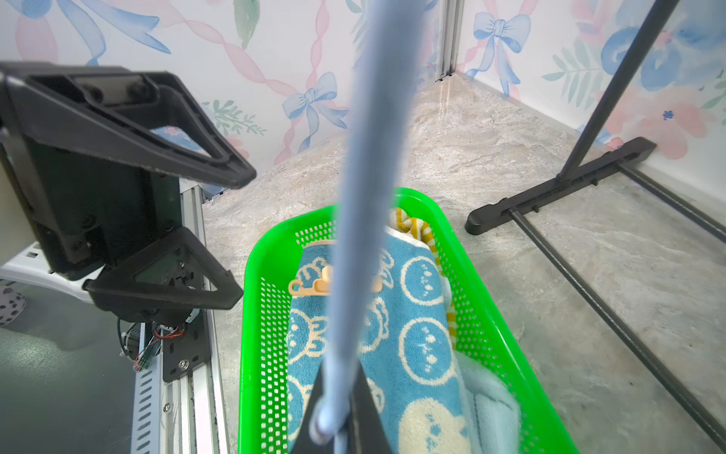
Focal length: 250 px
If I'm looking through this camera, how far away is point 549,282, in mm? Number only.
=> 339
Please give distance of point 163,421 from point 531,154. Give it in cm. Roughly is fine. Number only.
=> 70
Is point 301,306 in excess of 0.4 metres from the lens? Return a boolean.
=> False
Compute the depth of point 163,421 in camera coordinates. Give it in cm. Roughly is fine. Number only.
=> 34
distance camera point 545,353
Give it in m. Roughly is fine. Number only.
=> 0.30
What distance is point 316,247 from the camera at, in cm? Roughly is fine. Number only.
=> 29
